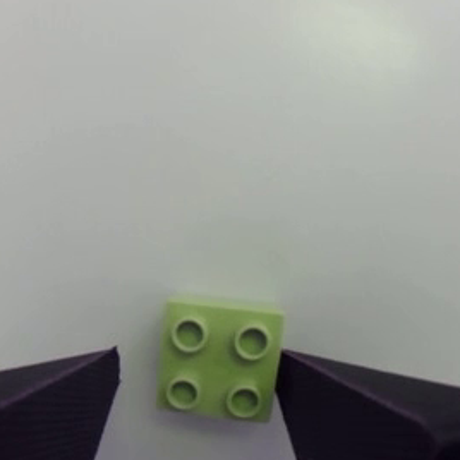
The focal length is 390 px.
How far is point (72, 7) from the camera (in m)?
0.12
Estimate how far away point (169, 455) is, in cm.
12.1
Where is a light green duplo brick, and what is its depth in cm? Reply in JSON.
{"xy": [220, 361], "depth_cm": 10.1}
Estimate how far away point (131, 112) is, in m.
0.12
